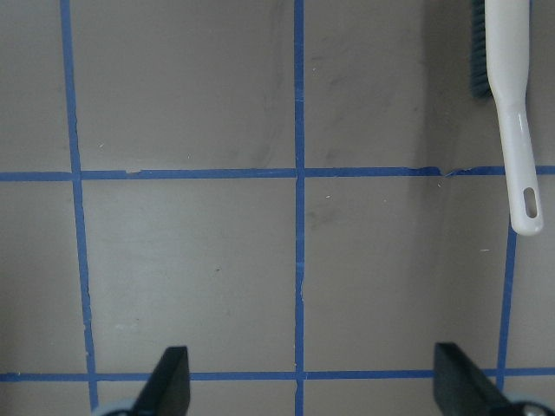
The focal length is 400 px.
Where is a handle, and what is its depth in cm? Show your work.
Position in the image: (525, 205)
Edge pixels: (510, 104), (529, 235)
Size in the image = sqrt((529 - 510)^2 + (235 - 104)^2) = 132 px
True size: about 12.4 cm
Distance = focal length * true size / size in the image = 400 * 12.4 / 132 = 37.6 cm
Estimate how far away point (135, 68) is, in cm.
42.3
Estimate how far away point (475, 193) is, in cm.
44.5
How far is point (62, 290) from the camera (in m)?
0.461
